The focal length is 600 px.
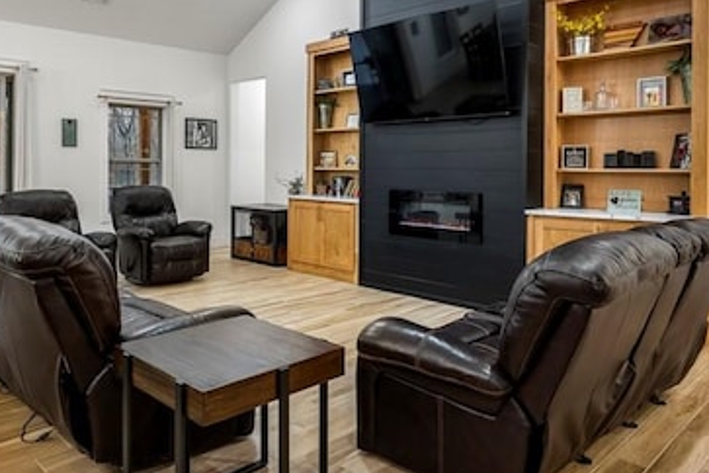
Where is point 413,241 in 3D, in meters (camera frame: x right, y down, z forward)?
(0.52, 0.03, 5.50)

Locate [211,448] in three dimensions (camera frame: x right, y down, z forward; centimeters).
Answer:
(-61, 89, 265)

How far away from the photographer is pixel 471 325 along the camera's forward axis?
276 cm

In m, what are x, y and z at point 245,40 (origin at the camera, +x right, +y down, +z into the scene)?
(-1.51, -2.70, 7.93)

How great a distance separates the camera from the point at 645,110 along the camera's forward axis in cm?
445

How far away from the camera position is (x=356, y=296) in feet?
18.2

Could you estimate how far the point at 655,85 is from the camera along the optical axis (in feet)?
14.7

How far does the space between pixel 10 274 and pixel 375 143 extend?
3.96 m

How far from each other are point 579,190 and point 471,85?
1207mm

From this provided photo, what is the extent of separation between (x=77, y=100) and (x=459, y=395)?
627 centimetres

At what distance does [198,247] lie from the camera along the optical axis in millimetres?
5985

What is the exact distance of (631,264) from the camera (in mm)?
1958

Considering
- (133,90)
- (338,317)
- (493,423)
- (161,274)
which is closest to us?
(493,423)

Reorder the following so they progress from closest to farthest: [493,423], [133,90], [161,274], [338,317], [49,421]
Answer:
[493,423]
[49,421]
[338,317]
[161,274]
[133,90]

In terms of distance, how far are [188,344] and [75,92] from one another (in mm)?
5809

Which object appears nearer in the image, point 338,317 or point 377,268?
point 338,317

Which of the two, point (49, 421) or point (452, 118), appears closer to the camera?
point (49, 421)

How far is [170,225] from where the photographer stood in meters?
6.39

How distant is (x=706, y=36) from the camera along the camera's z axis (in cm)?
404

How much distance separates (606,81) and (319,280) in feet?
10.6

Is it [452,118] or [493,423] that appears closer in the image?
[493,423]

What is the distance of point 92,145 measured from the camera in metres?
7.00

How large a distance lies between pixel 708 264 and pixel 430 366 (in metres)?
1.35
